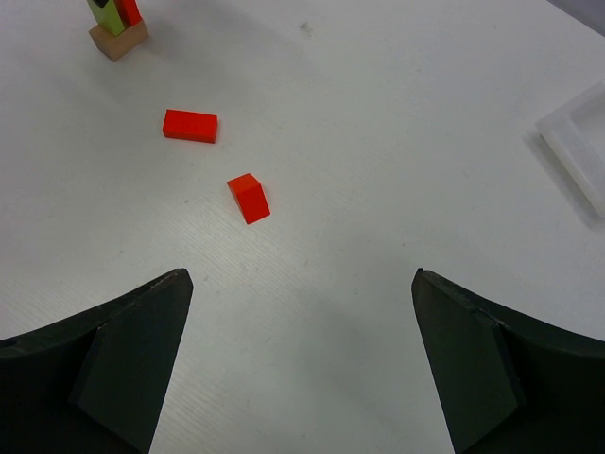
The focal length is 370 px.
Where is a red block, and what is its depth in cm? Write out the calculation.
Pixel: (247, 189)
Opposite edges: (240, 176), (260, 217)
Apparent size = sqrt((260 - 240)**2 + (217 - 176)**2) = 46 px
Physical size ~ 4.5 cm
Distance from the camera = focal length * physical size / apparent size = 370 * 4.5 / 46 = 36.2 cm
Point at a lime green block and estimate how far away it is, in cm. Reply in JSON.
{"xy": [108, 18], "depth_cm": 34.7}
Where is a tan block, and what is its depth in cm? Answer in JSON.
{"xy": [114, 46], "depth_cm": 37.3}
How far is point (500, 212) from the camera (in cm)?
39.0
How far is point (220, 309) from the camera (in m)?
0.330
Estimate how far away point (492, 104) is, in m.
0.428
